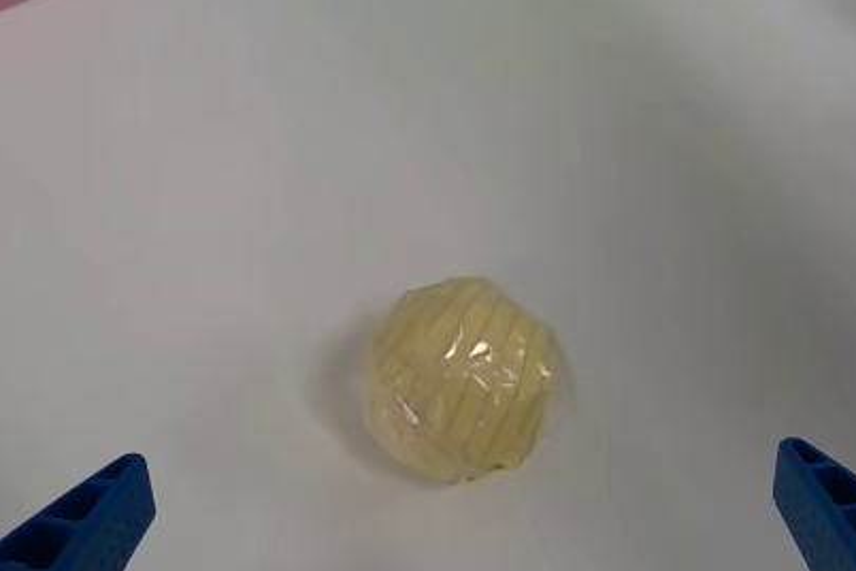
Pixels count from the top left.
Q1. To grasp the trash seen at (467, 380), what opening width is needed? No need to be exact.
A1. ~7 centimetres

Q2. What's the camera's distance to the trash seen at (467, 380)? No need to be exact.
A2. ~27 centimetres

